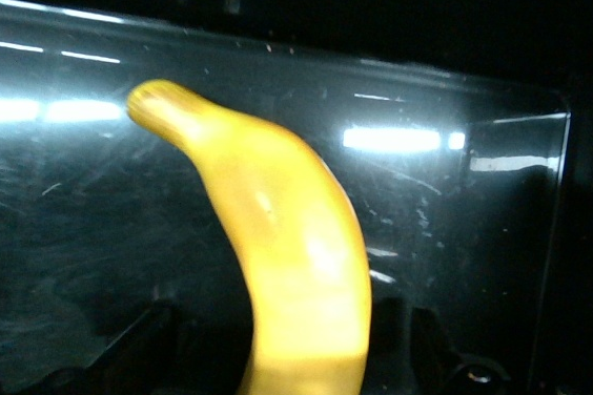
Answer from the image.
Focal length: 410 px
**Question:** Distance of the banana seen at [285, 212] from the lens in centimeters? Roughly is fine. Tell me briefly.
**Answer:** Maybe 11 cm.

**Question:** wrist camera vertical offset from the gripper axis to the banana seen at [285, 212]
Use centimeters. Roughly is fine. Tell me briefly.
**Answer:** Should be 6 cm up.

